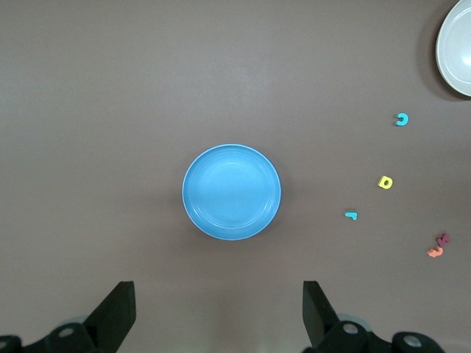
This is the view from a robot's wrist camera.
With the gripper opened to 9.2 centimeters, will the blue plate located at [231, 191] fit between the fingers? No.
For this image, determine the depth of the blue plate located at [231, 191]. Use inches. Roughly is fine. ~23 inches.
